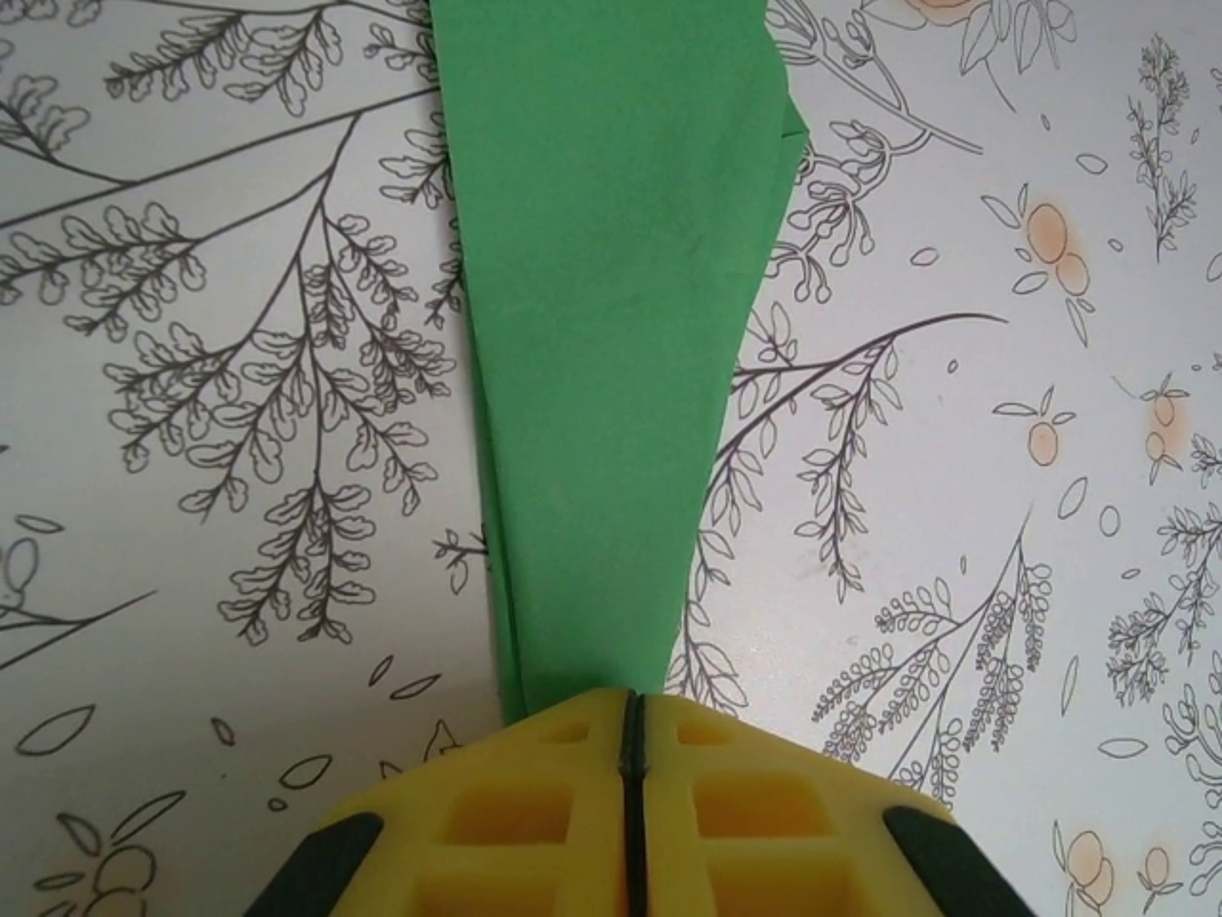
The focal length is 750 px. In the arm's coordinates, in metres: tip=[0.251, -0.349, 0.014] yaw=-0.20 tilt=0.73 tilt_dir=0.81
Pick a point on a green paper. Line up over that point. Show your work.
Green paper: pixel (625, 132)
Spot straight below the gripper: (621, 727)
Error right in the image ≈ -0.002 m
Error up in the image ≈ 0.077 m
Image right, in the arm's axes = (cos(yaw), sin(yaw)) = (cos(-0.20), sin(-0.20)) = (0.980, -0.199)
Image up, in the arm's axes = (-sin(yaw), cos(yaw)) = (0.199, 0.980)
Move = error right × image right + error up × image up = -0.002 × (0.980, -0.199) + 0.077 × (0.199, 0.980) = (0.013, 0.076) m
Target = tip + move = (0.251, -0.349) + (0.013, 0.076) = (0.264, -0.273) m
Distance to move = √(0.013² + 0.076²) = 0.077 m
Lined up already (within 0.02 m)? 0.077 ≥ 0.02, so no
